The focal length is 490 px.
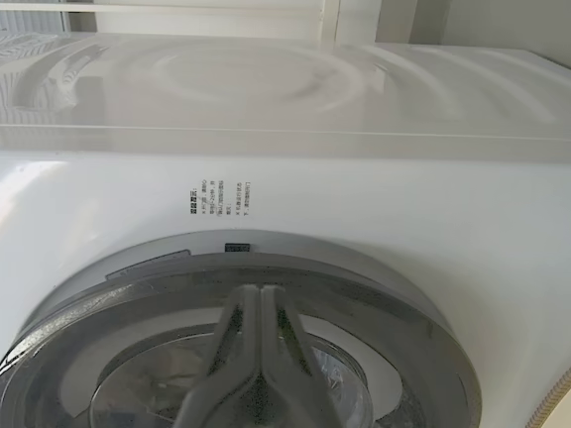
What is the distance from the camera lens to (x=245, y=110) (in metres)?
0.411

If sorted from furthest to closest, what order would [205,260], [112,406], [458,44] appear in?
[458,44] → [112,406] → [205,260]

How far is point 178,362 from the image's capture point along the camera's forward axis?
16.57 inches

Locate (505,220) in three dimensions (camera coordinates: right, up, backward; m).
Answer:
(0.167, -0.005, -0.379)

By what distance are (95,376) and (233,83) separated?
303 millimetres

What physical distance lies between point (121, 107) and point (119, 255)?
4.93 inches

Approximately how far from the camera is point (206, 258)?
1.125 ft

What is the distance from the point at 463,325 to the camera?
1.425 ft

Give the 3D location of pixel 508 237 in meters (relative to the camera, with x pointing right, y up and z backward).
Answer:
(0.173, -0.018, -0.387)

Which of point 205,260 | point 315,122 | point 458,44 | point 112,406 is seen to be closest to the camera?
point 205,260

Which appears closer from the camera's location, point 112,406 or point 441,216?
point 441,216

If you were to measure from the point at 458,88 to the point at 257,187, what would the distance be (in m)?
0.273

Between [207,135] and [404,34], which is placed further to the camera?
[404,34]

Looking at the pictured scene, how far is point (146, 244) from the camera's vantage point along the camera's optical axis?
14.59 inches

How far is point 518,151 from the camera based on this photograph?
0.374 meters

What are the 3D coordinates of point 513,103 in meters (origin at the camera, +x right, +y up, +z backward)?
(0.217, 0.105, -0.476)

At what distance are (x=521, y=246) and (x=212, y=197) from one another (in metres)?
0.244

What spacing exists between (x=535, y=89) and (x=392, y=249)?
274 mm

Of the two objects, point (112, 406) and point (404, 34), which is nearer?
point (112, 406)

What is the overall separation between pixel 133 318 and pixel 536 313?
0.338 metres

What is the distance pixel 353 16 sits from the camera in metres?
1.048

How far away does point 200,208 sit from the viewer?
35.6cm

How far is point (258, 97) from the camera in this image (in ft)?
1.446
